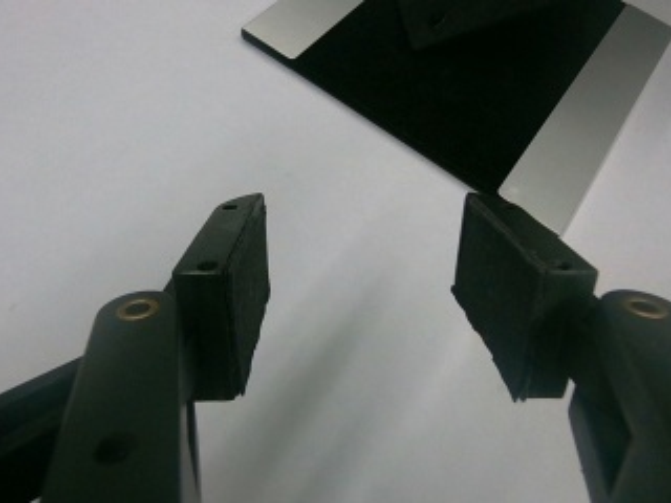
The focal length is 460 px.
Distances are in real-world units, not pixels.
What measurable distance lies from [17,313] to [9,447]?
9.6 centimetres

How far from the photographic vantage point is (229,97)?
190mm

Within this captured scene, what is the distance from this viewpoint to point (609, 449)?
0.216 ft

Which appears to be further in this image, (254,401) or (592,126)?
(592,126)

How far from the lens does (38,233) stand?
152 mm

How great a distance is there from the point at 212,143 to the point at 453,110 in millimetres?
105

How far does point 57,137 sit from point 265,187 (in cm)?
8.0

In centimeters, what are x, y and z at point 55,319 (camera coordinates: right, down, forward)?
(-8.7, 2.1, 14.0)

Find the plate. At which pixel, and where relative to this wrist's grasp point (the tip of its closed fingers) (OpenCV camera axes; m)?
(477, 84), offset (0.060, -0.072, 0.101)

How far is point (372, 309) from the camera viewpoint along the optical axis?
156mm

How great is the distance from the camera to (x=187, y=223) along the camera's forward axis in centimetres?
16.1

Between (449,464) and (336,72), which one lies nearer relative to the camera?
(449,464)

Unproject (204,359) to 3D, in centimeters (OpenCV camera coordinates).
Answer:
(-2.3, 1.9, 8.0)

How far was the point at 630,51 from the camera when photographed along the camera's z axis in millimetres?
240

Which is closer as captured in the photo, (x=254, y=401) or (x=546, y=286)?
(x=546, y=286)

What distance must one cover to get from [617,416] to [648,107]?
0.215 m

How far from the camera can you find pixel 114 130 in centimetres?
17.5

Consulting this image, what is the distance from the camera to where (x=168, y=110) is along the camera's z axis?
0.600 ft
